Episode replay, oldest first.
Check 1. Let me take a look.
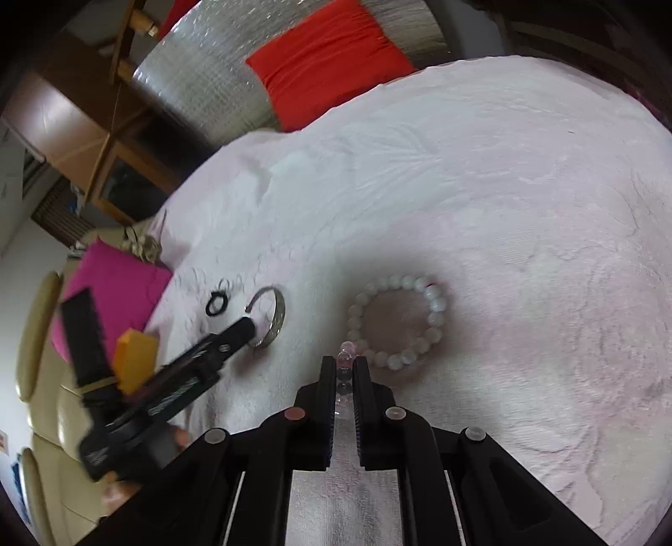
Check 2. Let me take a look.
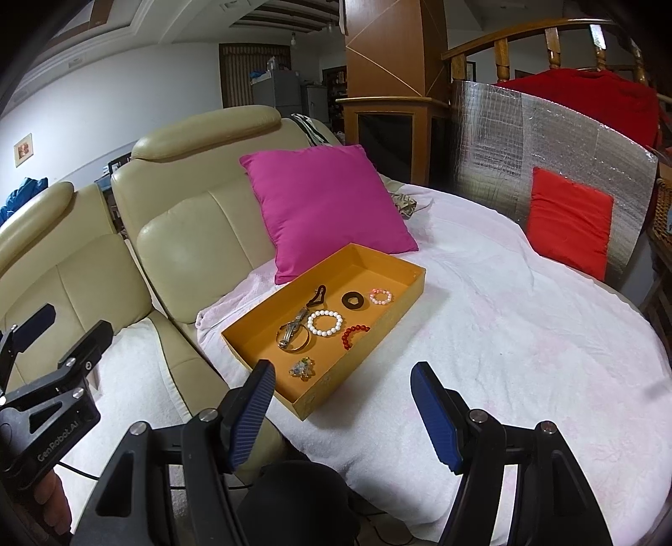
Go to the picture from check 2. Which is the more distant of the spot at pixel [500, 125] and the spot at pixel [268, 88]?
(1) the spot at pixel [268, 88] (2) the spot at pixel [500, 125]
1
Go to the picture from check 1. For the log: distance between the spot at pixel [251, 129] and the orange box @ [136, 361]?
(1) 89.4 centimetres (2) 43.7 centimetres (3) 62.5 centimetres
1
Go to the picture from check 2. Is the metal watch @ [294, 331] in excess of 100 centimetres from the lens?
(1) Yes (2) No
2
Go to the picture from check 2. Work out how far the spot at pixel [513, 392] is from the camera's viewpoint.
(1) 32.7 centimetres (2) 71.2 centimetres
1
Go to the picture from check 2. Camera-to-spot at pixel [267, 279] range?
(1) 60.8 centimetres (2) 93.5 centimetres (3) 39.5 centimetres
1
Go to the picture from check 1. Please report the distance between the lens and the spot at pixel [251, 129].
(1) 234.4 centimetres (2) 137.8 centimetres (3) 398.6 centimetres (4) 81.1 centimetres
4
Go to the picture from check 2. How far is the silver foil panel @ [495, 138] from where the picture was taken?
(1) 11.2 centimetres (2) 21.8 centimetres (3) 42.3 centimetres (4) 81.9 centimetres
4
